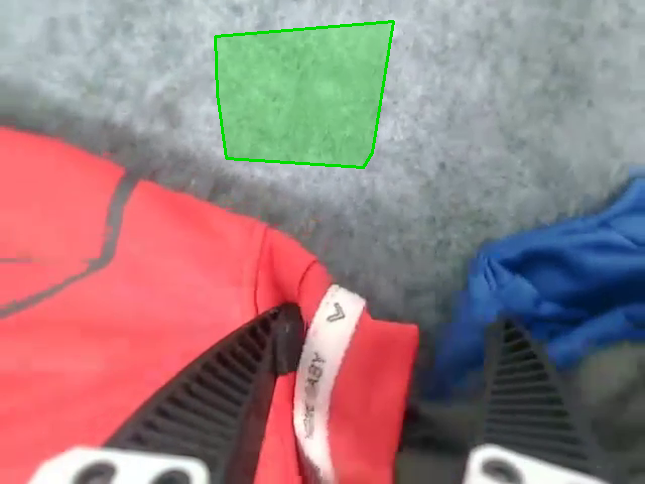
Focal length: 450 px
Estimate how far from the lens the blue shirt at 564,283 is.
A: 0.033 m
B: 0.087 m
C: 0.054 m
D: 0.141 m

D

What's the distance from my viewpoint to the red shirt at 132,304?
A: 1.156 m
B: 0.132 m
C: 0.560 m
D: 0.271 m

B

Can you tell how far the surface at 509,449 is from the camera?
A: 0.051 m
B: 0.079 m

B

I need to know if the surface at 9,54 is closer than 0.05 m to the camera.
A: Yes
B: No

B

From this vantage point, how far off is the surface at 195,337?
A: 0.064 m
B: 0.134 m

B

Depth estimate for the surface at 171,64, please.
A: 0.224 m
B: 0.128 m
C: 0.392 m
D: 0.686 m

B

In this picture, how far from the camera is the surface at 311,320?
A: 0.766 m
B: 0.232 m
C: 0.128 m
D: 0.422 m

C

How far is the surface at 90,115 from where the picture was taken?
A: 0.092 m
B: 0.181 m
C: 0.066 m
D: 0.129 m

D

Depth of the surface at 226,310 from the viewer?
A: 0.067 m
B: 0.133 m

B

